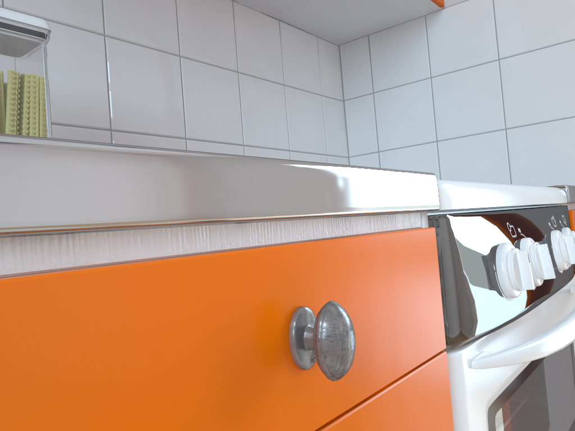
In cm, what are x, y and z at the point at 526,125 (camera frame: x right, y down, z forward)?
(66, -22, 129)

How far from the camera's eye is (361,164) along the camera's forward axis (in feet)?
5.23

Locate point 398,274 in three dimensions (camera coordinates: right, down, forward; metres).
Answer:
(0.09, 0.05, 0.37)

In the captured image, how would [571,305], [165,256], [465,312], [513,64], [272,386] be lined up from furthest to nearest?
[513,64]
[571,305]
[465,312]
[272,386]
[165,256]

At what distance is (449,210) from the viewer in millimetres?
1055

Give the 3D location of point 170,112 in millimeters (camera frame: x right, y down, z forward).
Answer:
(-220, -211, 1076)

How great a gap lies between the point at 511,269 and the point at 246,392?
0.38 meters

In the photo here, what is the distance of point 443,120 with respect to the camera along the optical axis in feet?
4.66

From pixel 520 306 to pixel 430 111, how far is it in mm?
995

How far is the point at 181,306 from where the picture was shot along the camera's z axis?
8.3 inches

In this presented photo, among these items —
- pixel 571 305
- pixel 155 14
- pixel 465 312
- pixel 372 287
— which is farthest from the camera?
pixel 155 14

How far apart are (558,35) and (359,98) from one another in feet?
1.86

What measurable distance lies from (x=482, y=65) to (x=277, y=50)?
56cm

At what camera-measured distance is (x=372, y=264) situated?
0.34 metres

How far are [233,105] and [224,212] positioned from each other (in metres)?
1.03

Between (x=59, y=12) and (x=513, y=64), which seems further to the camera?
(x=513, y=64)

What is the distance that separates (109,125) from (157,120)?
118 millimetres

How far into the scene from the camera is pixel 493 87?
4.38ft

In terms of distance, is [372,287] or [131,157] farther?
[372,287]

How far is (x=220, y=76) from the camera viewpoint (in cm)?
120

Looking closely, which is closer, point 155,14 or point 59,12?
point 59,12

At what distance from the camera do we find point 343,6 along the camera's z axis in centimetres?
135

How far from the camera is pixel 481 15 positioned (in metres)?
1.35
